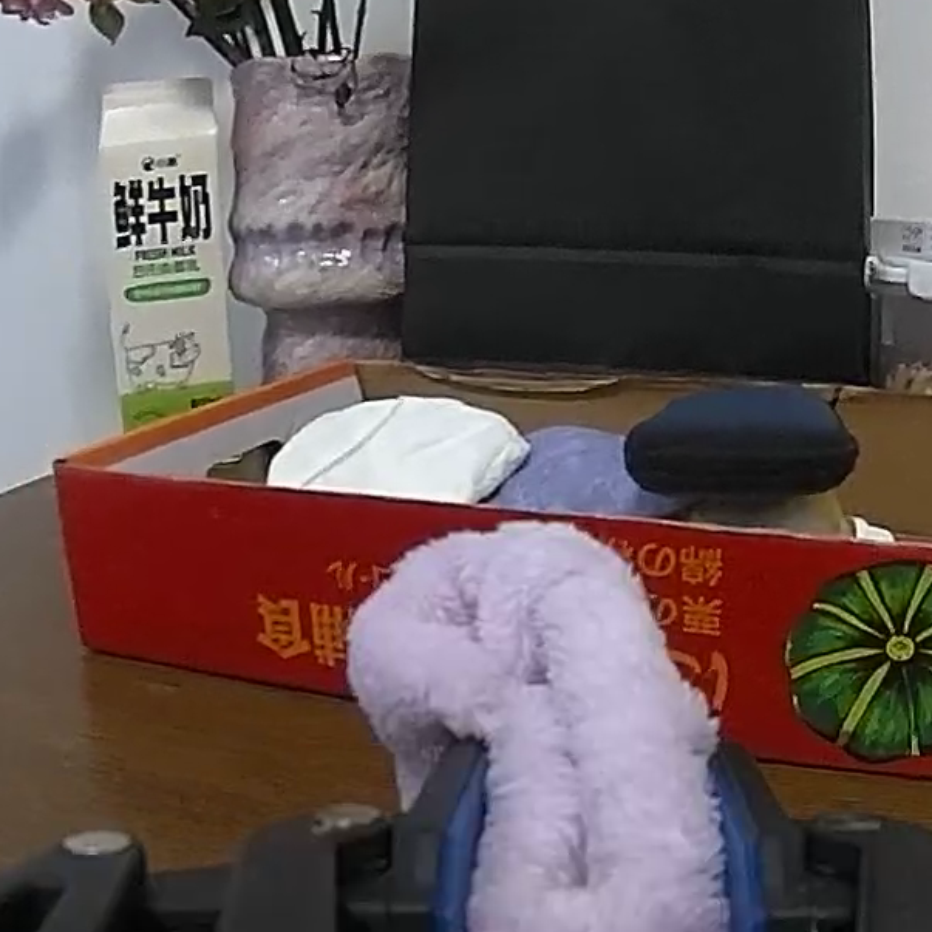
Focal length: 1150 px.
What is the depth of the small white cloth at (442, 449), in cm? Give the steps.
Physical span ≈ 9.4 cm
Opposite edges: (291, 438), (525, 456)
Span in pixels = √((525 − 291)² + (456 − 438)²) = 235 px
Depth = focal length × physical span ÷ span in pixels = 1150 × 9.4 ÷ 235 = 46.0 cm
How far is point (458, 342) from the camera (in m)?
0.638
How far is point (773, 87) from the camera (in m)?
0.549
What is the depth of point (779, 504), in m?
0.367
